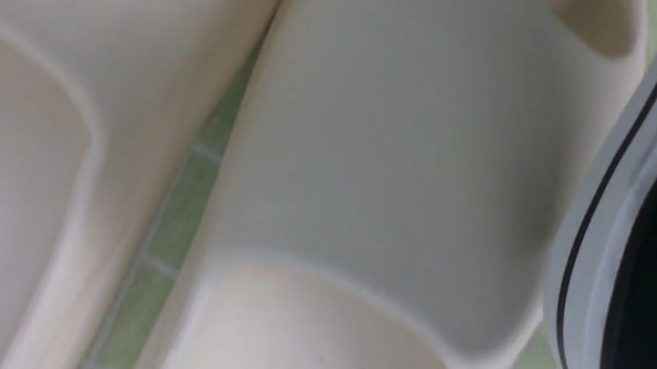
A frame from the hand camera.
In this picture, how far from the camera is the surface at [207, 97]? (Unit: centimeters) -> Roughly 21.5 cm
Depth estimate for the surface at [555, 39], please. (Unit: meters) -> Roughly 0.195 m
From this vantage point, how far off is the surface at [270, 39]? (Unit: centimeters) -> Roughly 20.0 cm
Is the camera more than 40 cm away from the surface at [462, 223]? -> No
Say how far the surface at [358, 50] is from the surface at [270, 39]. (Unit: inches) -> Roughly 1.1 in
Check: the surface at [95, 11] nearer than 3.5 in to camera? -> No
